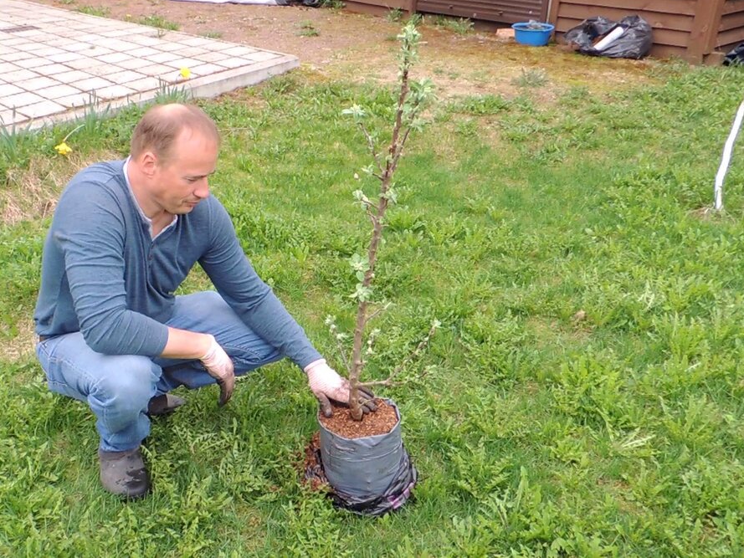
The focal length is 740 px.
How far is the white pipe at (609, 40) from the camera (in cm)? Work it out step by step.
Edge pixels: (595, 50), (623, 27)
Actual span ≈ 38.5 cm
Span in pixels = sqrt((623 - 595)^2 + (50 - 27)^2) = 36 px
Distance = focal length * actual span / span in pixels = 740 * 38.5 / 36 = 791.4 cm
